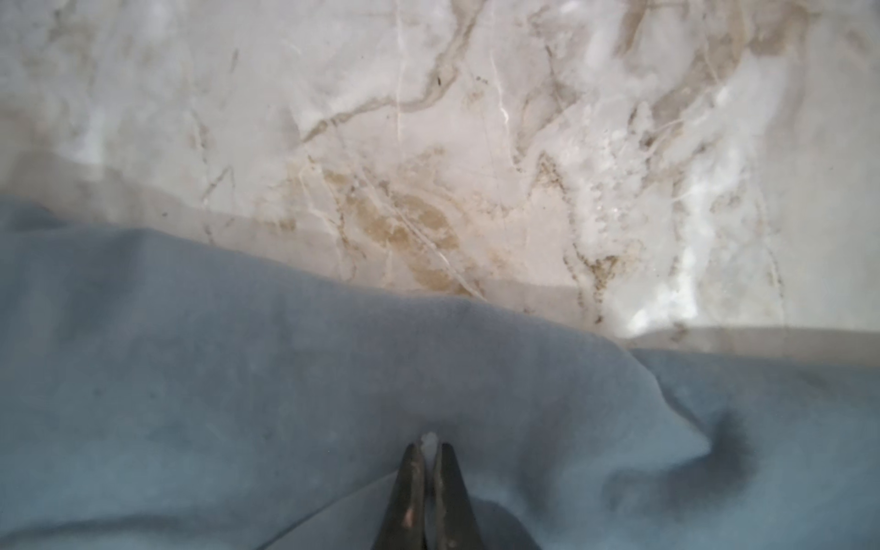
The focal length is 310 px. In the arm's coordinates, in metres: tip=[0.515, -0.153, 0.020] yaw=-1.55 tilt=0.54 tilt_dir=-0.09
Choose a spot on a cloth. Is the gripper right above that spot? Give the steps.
Cloth: pixel (221, 390)
Where the gripper would land: (431, 456)
Error right in the picture: about -0.064 m
Error up in the picture: about 0.022 m
Picture right, in the arm's axes = (cos(yaw), sin(yaw)) = (cos(-1.55), sin(-1.55)) = (0.021, -1.000)
Picture up, in the arm's axes = (-sin(yaw), cos(yaw)) = (1.000, 0.021)
Move = error right * picture right + error up * picture up = -0.064 * (0.021, -1.000) + 0.022 * (1.000, 0.021) = (0.021, 0.064) m
Goal = tip + move = (0.515, -0.153) + (0.021, 0.064) = (0.536, -0.089) m
Distance to move = sqrt(0.021^2 + 0.064^2) = 0.067 m
Lined up (within 0.02 m)? 0.067 >= 0.02, so no
